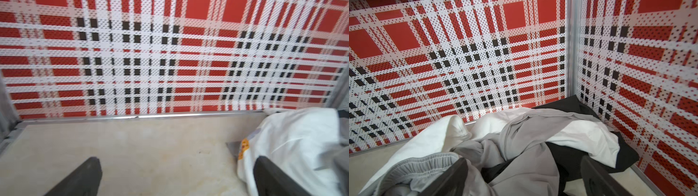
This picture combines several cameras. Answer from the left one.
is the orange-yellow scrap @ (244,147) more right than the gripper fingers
yes
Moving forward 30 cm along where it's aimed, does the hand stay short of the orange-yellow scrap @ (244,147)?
no
